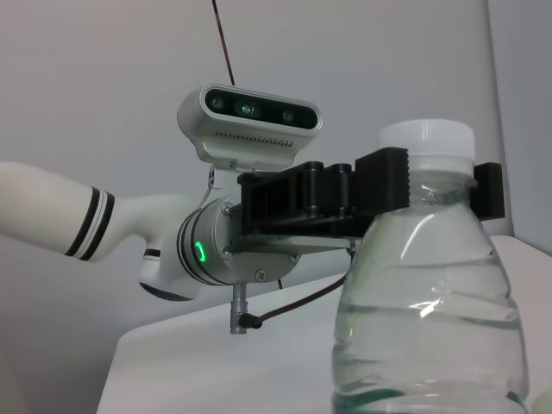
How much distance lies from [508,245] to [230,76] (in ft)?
1.535

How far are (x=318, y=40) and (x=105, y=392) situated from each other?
51.8 centimetres

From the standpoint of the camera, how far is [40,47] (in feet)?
2.111

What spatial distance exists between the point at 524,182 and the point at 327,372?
399 mm

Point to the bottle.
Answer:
(430, 302)

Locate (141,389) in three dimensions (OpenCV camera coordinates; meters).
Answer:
(-0.160, 0.207, 0.603)

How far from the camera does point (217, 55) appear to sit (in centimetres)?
69.8

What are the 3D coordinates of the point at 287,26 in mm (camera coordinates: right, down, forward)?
(8, -246, 709)

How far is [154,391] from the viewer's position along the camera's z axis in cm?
59.3

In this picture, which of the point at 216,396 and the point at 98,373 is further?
the point at 98,373

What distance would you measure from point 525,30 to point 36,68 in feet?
1.978

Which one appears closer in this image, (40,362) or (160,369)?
(160,369)

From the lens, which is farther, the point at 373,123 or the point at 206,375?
the point at 373,123

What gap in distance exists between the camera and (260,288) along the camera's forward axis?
2.610 ft

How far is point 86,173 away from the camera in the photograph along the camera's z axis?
2.277 ft

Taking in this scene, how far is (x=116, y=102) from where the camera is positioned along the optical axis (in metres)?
0.678

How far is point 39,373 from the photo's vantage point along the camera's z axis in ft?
2.446

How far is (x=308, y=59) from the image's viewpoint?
70.8 centimetres
